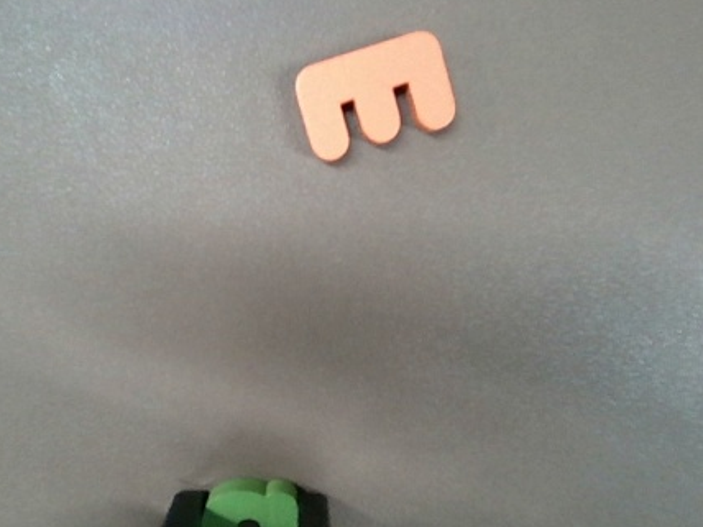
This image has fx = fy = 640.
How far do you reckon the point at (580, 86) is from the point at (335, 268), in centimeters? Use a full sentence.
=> From the point at (580, 86) to the point at (335, 268) it is 6.8cm.
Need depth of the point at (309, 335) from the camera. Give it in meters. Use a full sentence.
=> The range from the camera to the point at (309, 335) is 0.150m.
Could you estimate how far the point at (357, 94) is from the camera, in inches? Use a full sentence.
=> The estimated depth of the point at (357, 94) from the camera is 5.5in.
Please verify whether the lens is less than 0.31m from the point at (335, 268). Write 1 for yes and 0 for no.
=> 1
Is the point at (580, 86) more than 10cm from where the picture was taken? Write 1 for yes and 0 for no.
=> 1
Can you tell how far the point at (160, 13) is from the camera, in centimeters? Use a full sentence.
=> The distance between the lens and the point at (160, 13) is 14.1cm.
